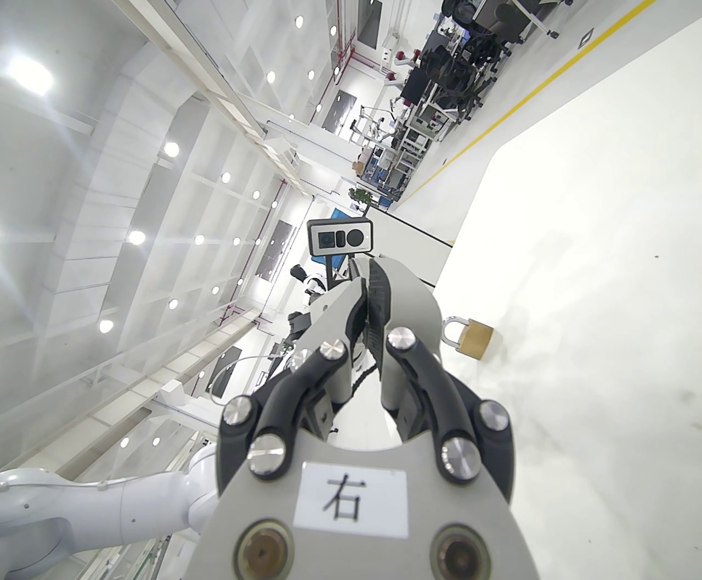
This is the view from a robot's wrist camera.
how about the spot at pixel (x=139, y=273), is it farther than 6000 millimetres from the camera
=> no
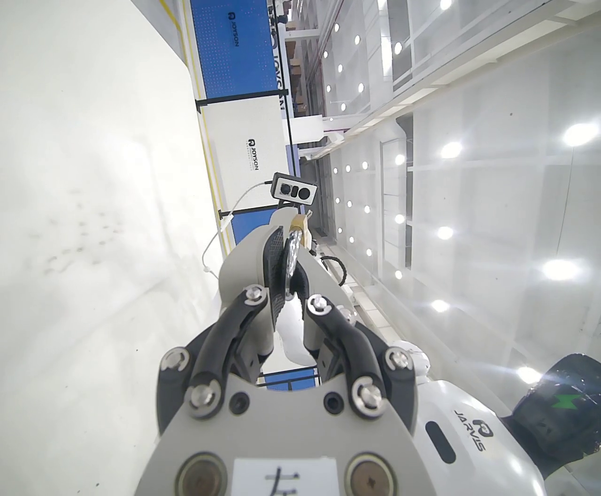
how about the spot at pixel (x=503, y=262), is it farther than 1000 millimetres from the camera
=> yes
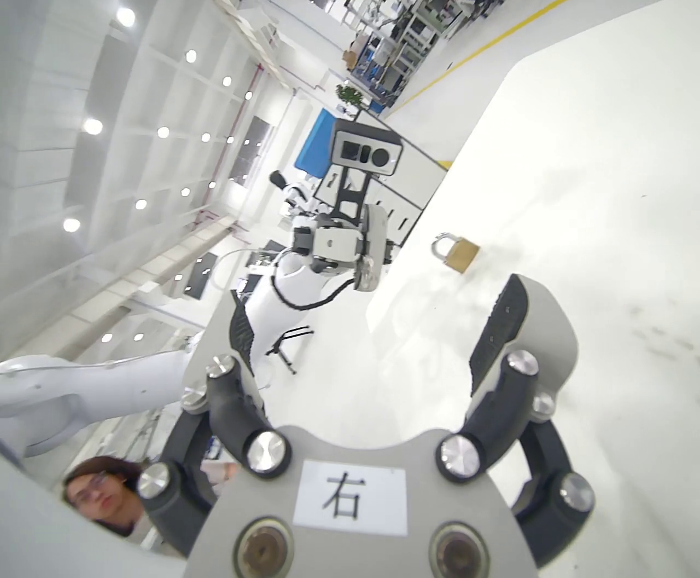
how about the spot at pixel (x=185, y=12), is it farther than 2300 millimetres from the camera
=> yes
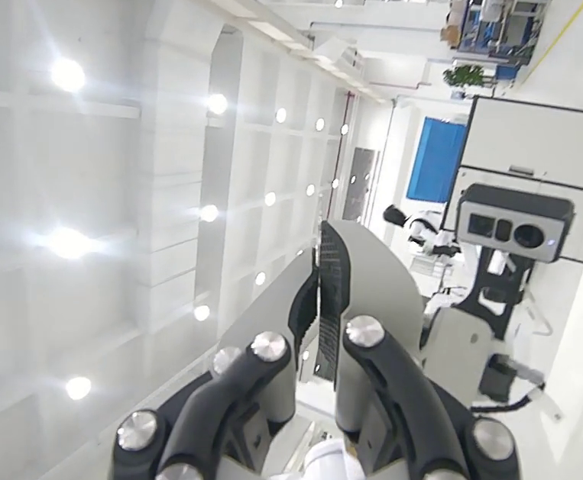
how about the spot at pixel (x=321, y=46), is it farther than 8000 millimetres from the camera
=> no
